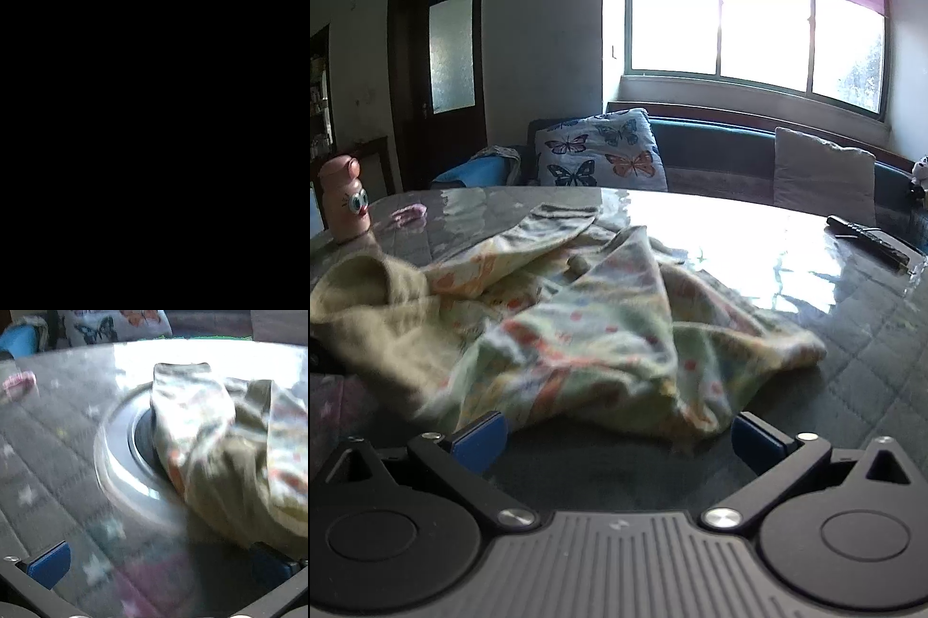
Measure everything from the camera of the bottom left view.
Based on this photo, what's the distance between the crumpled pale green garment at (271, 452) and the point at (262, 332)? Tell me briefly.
Roughly 168.4 centimetres in a straight line.
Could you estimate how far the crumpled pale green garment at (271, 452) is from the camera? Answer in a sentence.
The depth is 28.0 centimetres.
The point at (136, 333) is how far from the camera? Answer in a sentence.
The camera is 146.9 centimetres from the point at (136, 333).
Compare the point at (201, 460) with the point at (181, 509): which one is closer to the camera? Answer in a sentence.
The point at (201, 460) is closer.
